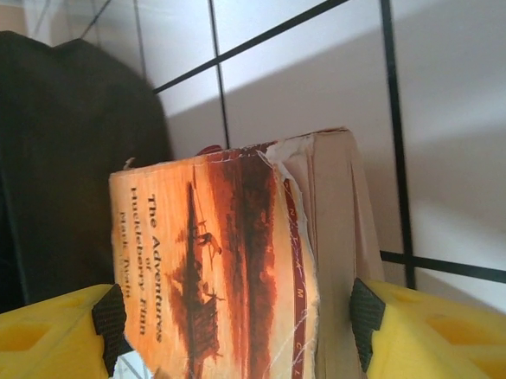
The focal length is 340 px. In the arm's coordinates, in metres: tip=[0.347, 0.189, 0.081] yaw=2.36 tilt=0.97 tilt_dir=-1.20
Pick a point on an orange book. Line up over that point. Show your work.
Orange book: pixel (229, 266)
Where the gripper would land: (271, 287)
Offset right in the image ≈ -0.021 m
Offset up in the image ≈ -0.001 m
Image right, in the arm's axes = (cos(yaw), sin(yaw)) = (cos(2.36), sin(2.36)) = (-0.710, 0.704)
Image up, in the arm's axes = (-sin(yaw), cos(yaw)) = (-0.704, -0.710)
Move = offset right * image right + offset up * image up = -0.021 * (-0.710, 0.704) + (-0.001) * (-0.704, -0.710) = (0.016, -0.014) m
New position = tip + move = (0.347, 0.189) + (0.016, -0.014) = (0.363, 0.175) m
Distance to move = sqrt(0.016^2 + (-0.014)^2) = 0.021 m
Lined up to begin with (within 0.02 m)? 0.021 >= 0.02, so no
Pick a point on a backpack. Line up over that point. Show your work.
Backpack: pixel (66, 162)
Where the gripper would land: (271, 287)
Offset right in the image ≈ -0.183 m
Offset up in the image ≈ 0.028 m
Image right, in the arm's axes = (cos(yaw), sin(yaw)) = (cos(2.36), sin(2.36)) = (-0.710, 0.704)
Image up, in the arm's axes = (-sin(yaw), cos(yaw)) = (-0.704, -0.710)
Move = offset right * image right + offset up * image up = -0.183 * (-0.710, 0.704) + 0.028 * (-0.704, -0.710) = (0.110, -0.149) m
New position = tip + move = (0.347, 0.189) + (0.110, -0.149) = (0.457, 0.040) m
Distance to move = sqrt(0.110^2 + (-0.149)^2) = 0.185 m
Lined up to begin with (within 0.02 m)? 0.185 >= 0.02, so no
